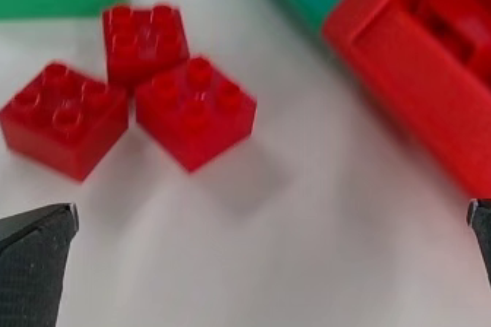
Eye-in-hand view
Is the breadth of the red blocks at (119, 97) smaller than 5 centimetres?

Yes

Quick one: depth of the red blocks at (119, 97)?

20 centimetres

